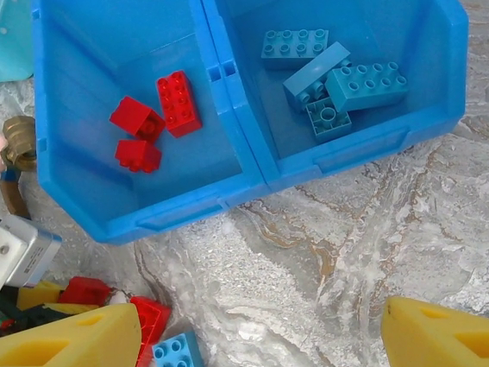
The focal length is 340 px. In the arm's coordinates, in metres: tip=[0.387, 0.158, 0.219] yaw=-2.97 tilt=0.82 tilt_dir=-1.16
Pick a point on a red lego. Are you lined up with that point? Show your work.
Red lego: at (173, 88)
Where the gripper would land, going straight down: (319, 312)
Error right in the picture ≈ -0.130 m
Error up in the picture ≈ 0.219 m
Picture right, in the arm's axes = (cos(yaw), sin(yaw)) = (cos(-2.97), sin(-2.97)) = (-0.985, -0.171)
Picture up, in the arm's axes = (-sin(yaw), cos(yaw)) = (0.171, -0.985)
Move = error right × picture right + error up × picture up = -0.130 × (-0.985, -0.171) + 0.219 × (0.171, -0.985) = (0.165, -0.193) m
Goal = tip + move = (0.387, 0.158) + (0.165, -0.193) = (0.552, -0.035) m
Length of the move = √(0.165² + (-0.193)²) = 0.254 m
Lined up (within 0.02 m)? 0.254 ≥ 0.02, so no
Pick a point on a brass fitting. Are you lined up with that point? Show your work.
Brass fitting: at (18, 154)
Where the gripper would land, going straight down: (319, 312)
Error right in the picture ≈ -0.303 m
Error up in the picture ≈ 0.162 m
Picture right, in the arm's axes = (cos(yaw), sin(yaw)) = (cos(-2.97), sin(-2.97)) = (-0.985, -0.171)
Picture up, in the arm's axes = (-sin(yaw), cos(yaw)) = (0.171, -0.985)
Move = error right × picture right + error up × picture up = -0.303 × (-0.985, -0.171) + 0.162 × (0.171, -0.985) = (0.326, -0.108) m
Goal = tip + move = (0.387, 0.158) + (0.326, -0.108) = (0.713, 0.050) m
Length of the move = √(0.326² + (-0.108)²) = 0.343 m
Lined up (within 0.02 m)? 0.343 ≥ 0.02, so no
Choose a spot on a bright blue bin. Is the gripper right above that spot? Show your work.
Bright blue bin: at (109, 37)
Where the gripper would land, going straight down: (319, 312)
Error right in the picture ≈ -0.200 m
Error up in the picture ≈ 0.282 m
Picture right, in the arm's axes = (cos(yaw), sin(yaw)) = (cos(-2.97), sin(-2.97)) = (-0.985, -0.171)
Picture up, in the arm's axes = (-sin(yaw), cos(yaw)) = (0.171, -0.985)
Move = error right × picture right + error up × picture up = -0.200 × (-0.985, -0.171) + 0.282 × (0.171, -0.985) = (0.245, -0.244) m
Goal = tip + move = (0.387, 0.158) + (0.245, -0.244) = (0.632, -0.086) m
Length of the move = √(0.245² + (-0.244)²) = 0.346 m
Lined up (within 0.02 m)? 0.346 ≥ 0.02, so no
